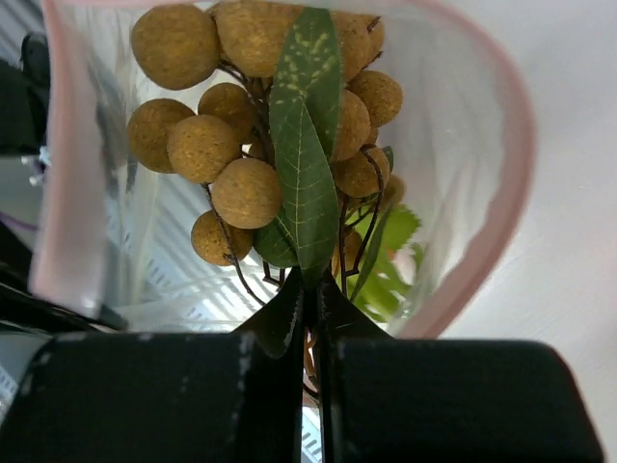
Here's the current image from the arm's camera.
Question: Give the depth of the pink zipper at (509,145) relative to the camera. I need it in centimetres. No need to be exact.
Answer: roughly 32 centimetres

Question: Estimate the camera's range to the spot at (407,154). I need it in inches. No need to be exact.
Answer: roughly 13 inches

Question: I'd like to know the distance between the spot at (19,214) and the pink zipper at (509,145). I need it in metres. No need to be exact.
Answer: roughly 0.61 metres

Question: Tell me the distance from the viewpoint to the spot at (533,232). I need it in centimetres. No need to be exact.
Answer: roughly 33 centimetres

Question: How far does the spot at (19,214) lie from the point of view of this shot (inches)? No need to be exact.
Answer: roughly 20 inches

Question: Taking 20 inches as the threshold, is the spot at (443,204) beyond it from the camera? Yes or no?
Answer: no

